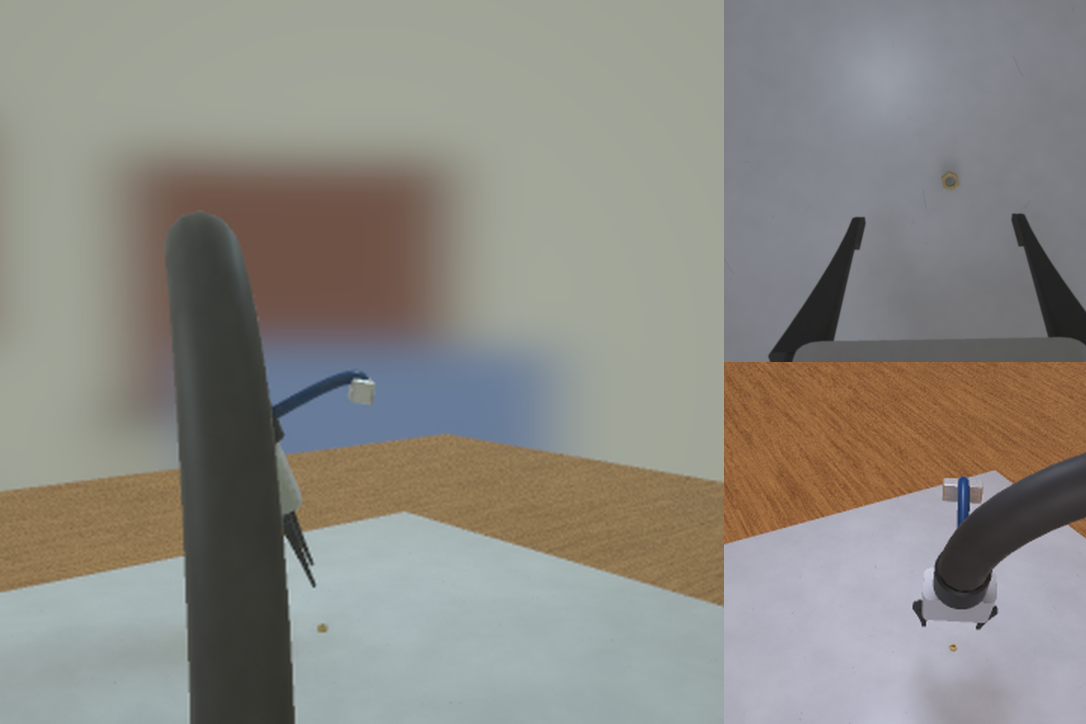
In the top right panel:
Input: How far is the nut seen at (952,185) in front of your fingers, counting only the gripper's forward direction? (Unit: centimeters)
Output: Roughly 4.9 cm
